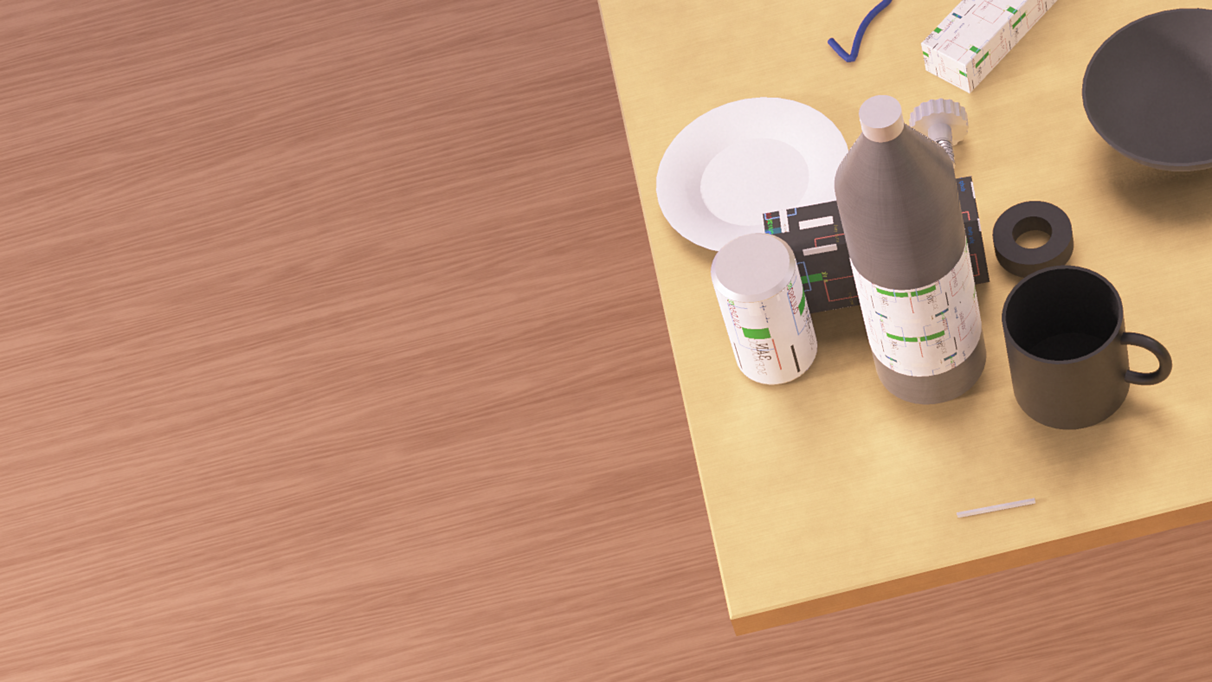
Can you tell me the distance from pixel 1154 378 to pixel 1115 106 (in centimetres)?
28.2

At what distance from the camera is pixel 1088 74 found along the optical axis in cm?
234.6

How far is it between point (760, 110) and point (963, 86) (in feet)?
0.56

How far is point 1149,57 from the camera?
237.8cm

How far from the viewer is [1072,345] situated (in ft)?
7.39

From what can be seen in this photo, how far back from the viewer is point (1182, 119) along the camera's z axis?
7.726 ft

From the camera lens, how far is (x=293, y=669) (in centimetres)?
324.3

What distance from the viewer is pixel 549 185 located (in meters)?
3.57

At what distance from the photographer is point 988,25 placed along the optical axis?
2411 millimetres

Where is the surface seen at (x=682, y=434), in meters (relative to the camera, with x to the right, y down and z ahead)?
(0.088, 0.108, 3.315)

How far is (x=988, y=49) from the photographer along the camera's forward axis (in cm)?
240.8

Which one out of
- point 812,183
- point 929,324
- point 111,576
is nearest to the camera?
point 929,324

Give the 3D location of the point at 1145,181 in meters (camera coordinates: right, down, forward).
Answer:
(0.437, -0.129, 2.332)

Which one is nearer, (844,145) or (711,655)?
(844,145)

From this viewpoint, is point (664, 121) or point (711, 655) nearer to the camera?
point (664, 121)

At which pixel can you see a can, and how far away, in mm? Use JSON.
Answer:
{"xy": [764, 308], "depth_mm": 2206}

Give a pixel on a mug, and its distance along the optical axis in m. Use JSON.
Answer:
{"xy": [1073, 348], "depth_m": 2.250}

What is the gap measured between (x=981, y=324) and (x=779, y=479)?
0.648 feet

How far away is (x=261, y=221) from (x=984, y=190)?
147.4 cm
